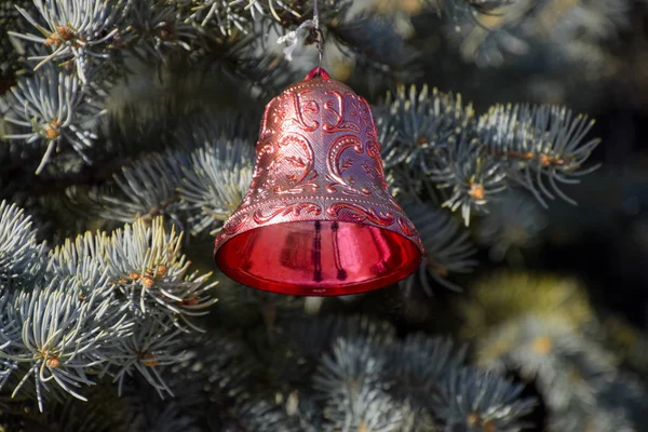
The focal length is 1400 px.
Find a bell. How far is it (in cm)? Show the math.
Location: (318, 200)
Edges: (318, 68), (318, 295)
Size in pixels = 295 - 68 = 227 px
Actual size ~ 7.0 cm
Depth = focal length * actual size / size in pixels = 1400 * 7.0 / 227 = 43.2 cm
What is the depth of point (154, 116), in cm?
51.4
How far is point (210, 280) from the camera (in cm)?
52.8
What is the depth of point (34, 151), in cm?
48.3
